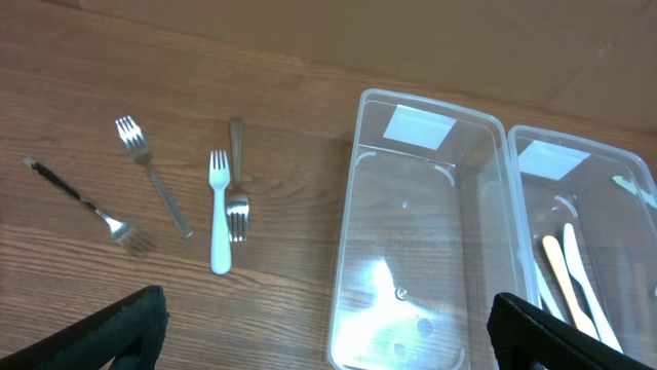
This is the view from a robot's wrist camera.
<question>If we only count the gripper's forward direction, how far is the white plastic fork at (220, 171) from the fingertips? In cm, please. Round it.</question>
<answer>32cm more.</answer>
<question>Distance the end effector must still advance to draw level with the metal fork at (130, 134)? In cm, please. Round it.</question>
<answer>Looks like 34cm.</answer>
<question>Does the metal fork at (130, 134) appear on the left or right relative to the tool tip?</question>
<answer>Left, I think.</answer>
<question>Tell me which way, left or right, the TCP should go for the white plastic fork at (220, 171).</question>
<answer>Pretty sure it's left.</answer>
